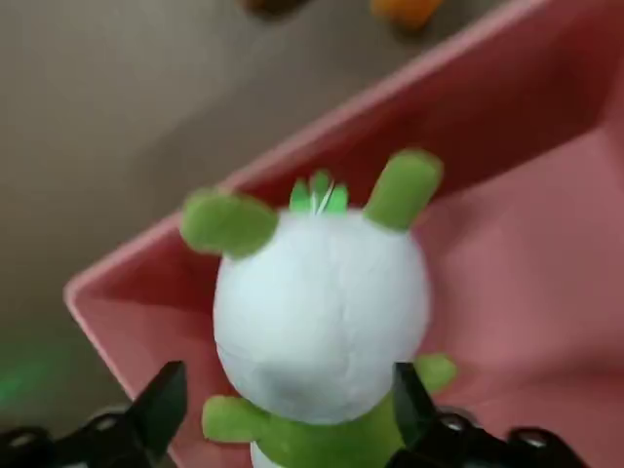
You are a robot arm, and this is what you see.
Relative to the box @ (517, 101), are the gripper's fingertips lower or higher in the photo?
The gripper's fingertips are lower in the photo.
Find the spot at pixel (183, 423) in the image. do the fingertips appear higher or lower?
The fingertips are higher in the image.
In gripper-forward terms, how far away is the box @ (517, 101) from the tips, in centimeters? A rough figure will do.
Roughly 9 cm ahead of the tips.
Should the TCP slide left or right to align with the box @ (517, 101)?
Right for the box @ (517, 101).
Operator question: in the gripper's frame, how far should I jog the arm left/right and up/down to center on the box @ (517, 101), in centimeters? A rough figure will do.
Shift 13 cm to the right and 13 cm up.
